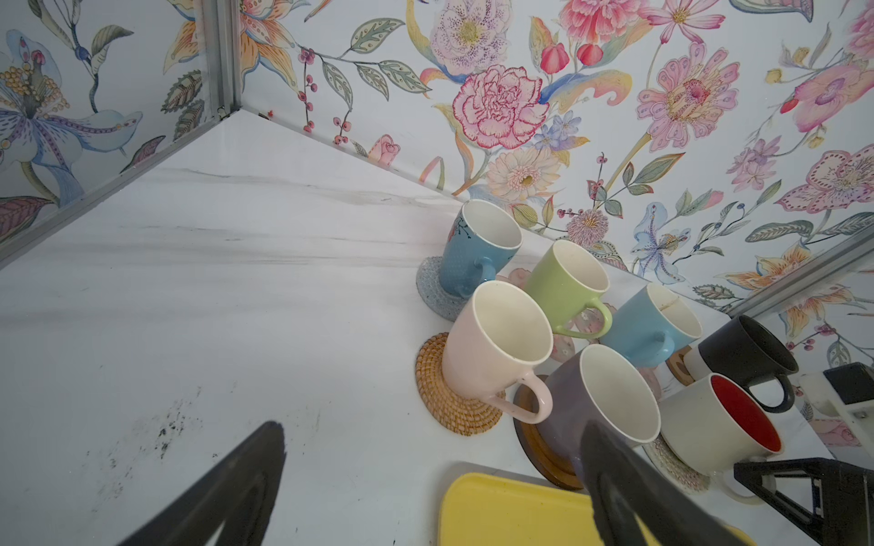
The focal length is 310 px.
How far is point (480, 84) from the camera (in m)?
0.51
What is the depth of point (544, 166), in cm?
59.0
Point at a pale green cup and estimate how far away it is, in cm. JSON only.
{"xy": [569, 281], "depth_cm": 36.7}
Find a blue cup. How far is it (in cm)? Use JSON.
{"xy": [484, 241], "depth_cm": 33.4}
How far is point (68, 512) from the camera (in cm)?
18.2
